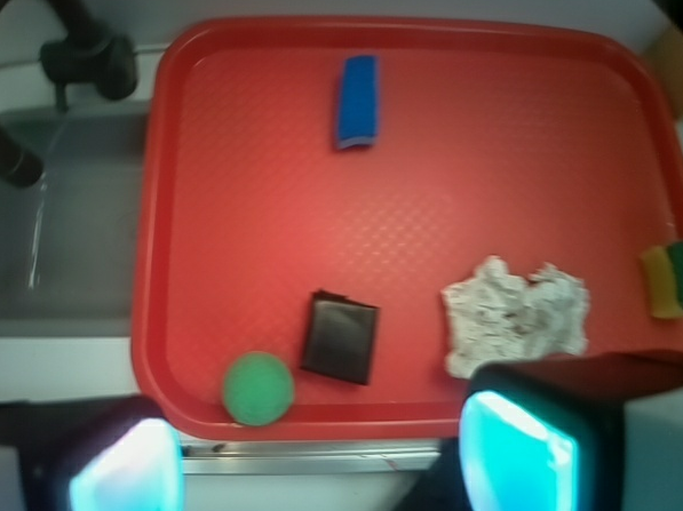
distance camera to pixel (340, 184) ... 27 centimetres
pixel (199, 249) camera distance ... 26 centimetres
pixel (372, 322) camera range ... 23 centimetres
